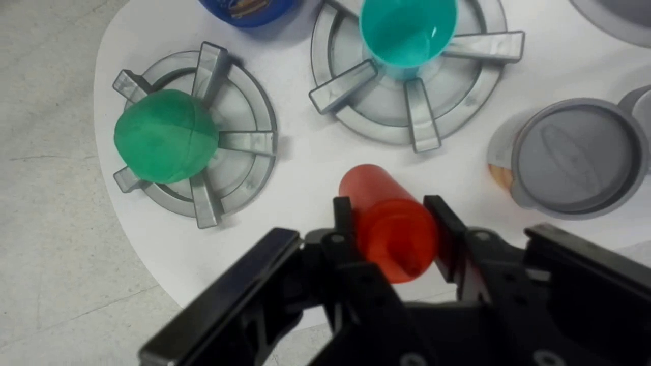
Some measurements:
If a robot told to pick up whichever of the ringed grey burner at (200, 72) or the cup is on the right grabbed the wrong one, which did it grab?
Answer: The ringed grey burner
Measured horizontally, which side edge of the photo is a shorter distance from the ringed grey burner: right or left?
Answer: Left
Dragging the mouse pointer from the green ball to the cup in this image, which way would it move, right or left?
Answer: Right
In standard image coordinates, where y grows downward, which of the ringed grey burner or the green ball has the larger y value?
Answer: The green ball
